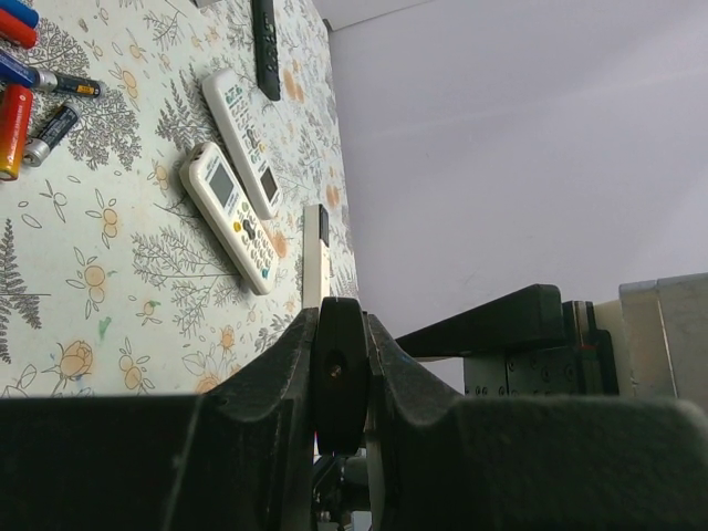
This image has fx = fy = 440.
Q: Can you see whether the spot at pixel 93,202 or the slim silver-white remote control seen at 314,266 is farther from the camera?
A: The slim silver-white remote control seen at 314,266
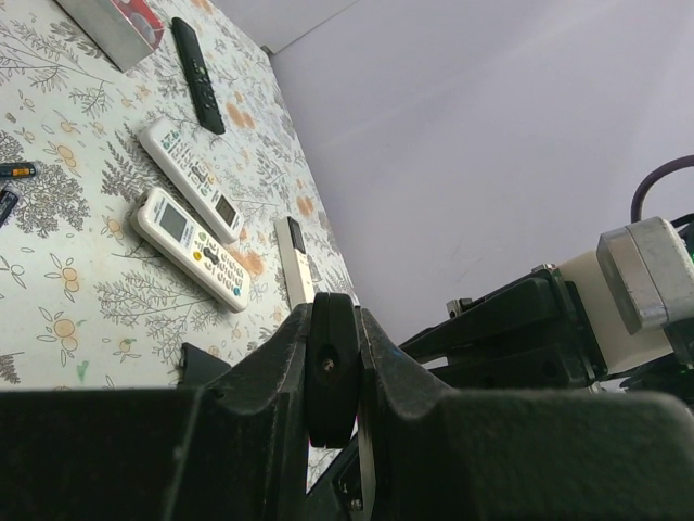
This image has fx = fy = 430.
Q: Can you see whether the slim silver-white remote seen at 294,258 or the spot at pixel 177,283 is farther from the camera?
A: The slim silver-white remote seen at 294,258
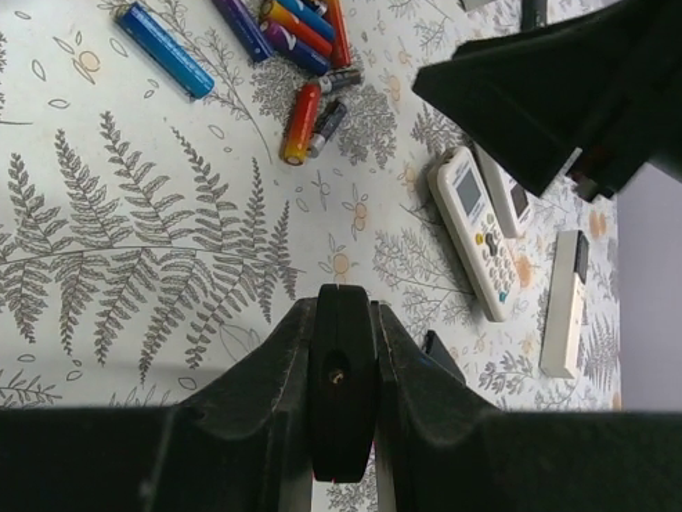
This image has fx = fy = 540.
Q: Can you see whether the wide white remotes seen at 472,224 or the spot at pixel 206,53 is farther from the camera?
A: The wide white remotes seen at 472,224
